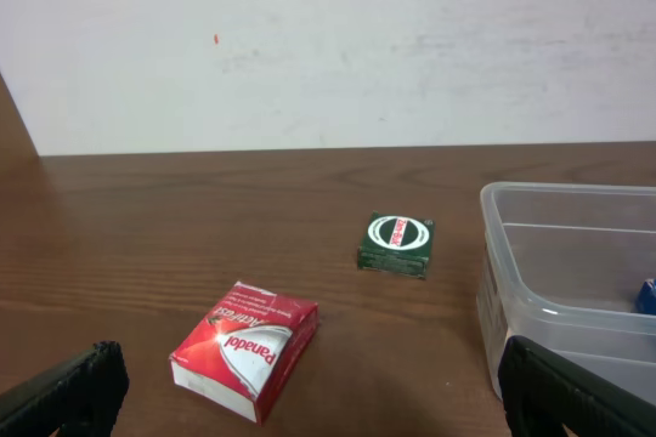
**Question:** Where does the container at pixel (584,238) sit laterally compared with the fingertips? No need to be exact.
**Answer:** Right 22 cm.

**Question:** Move the jaws to point at the red Panadol box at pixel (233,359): how far each way? No need to be exact.
**Answer:** Left 4 cm, then down 12 cm.

**Question:** How far forward of the tool tip is the container, along the tool axis? No need to be exact.
**Answer:** 20 cm.

**Question:** Along the gripper's forward direction, how far do the fingertips have left to the red Panadol box? No need to be exact.
**Answer:** 12 cm.

